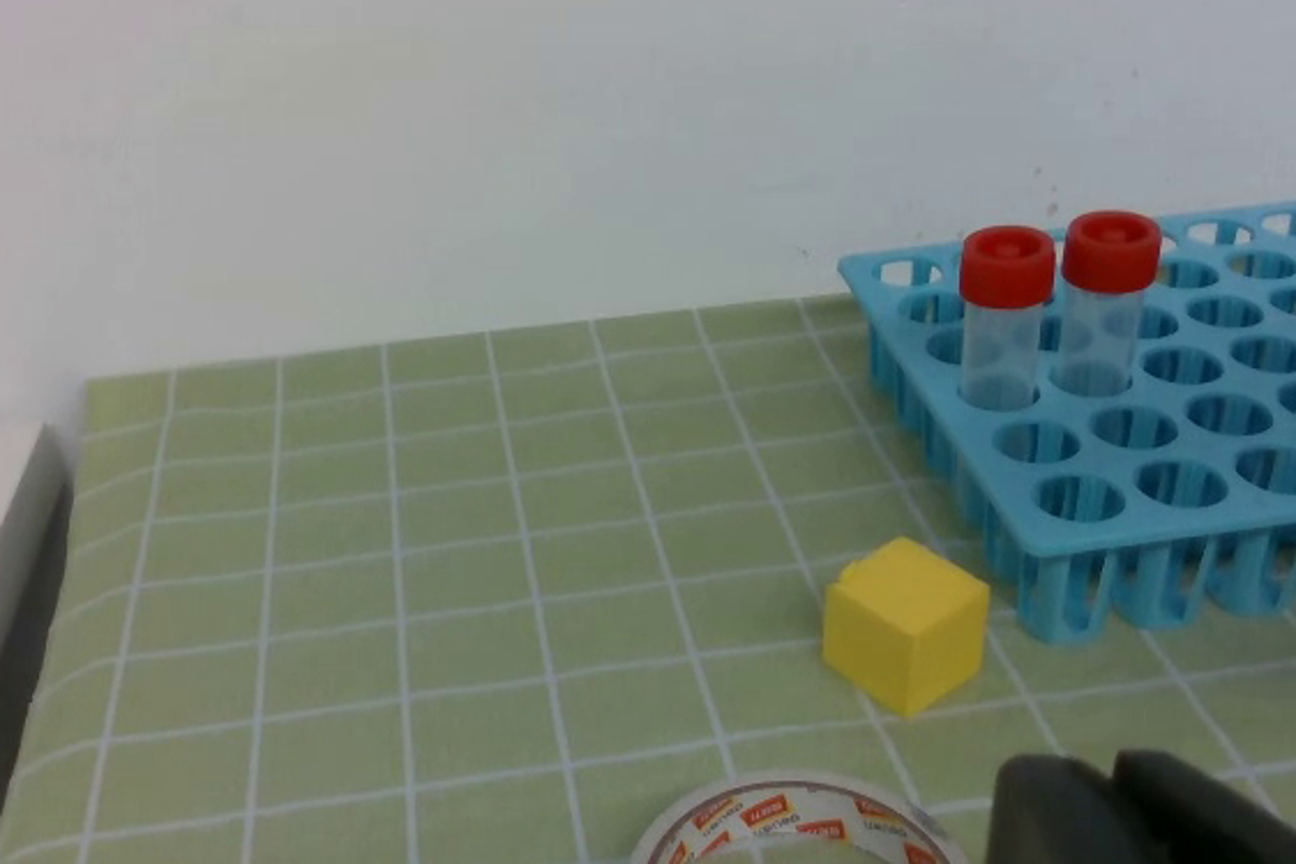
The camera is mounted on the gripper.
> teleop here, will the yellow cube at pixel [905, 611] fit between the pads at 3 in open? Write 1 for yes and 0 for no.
1
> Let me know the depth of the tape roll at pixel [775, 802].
16 in.
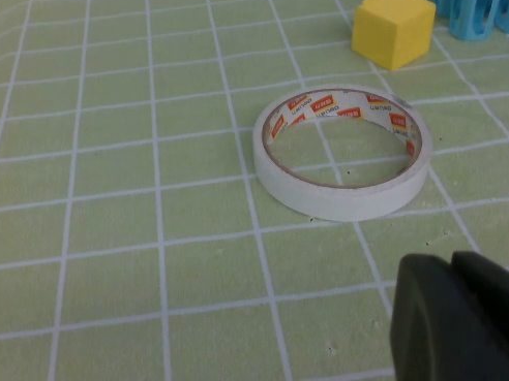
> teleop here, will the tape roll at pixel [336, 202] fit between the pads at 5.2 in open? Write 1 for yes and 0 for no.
1
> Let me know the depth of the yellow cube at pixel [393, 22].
16 in.
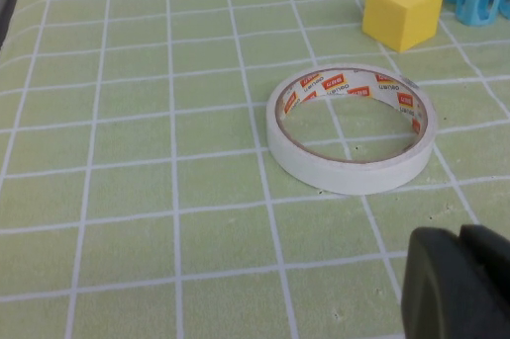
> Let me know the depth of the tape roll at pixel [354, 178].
12 in.
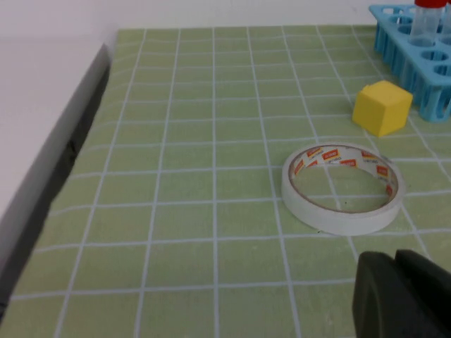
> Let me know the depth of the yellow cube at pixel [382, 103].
16 in.
